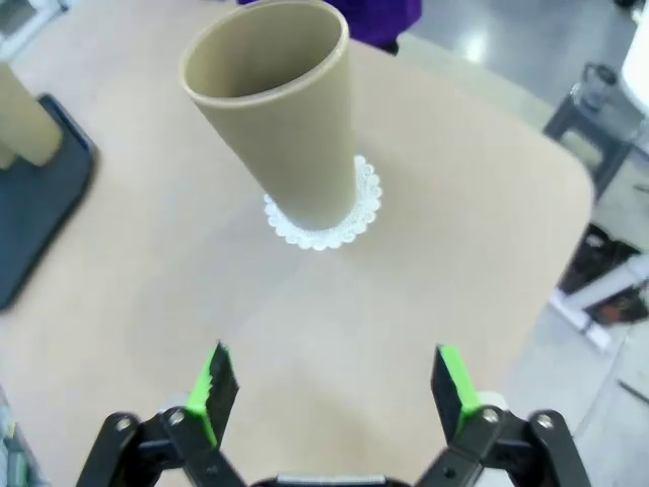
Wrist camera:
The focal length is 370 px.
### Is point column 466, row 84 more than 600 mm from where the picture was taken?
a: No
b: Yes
b

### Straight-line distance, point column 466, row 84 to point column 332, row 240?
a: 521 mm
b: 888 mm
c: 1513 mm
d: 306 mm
c

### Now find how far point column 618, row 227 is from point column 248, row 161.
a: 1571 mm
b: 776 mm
a

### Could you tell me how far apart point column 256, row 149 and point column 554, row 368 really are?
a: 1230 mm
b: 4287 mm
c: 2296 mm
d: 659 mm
a

